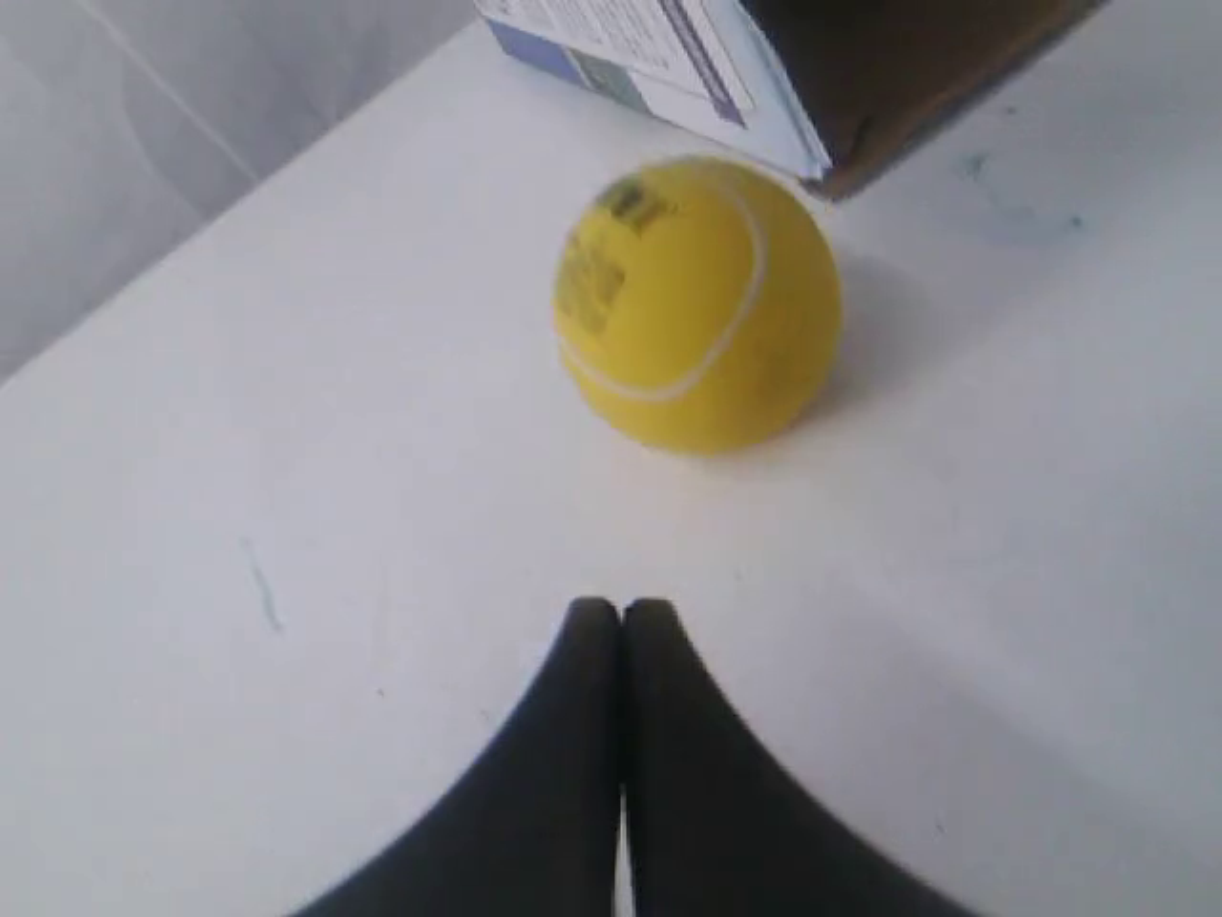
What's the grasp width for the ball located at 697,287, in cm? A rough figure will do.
I'd estimate 6 cm.

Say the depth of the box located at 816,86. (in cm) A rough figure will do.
Close to 23 cm.

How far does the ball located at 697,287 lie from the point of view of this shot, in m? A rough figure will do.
About 0.17 m.

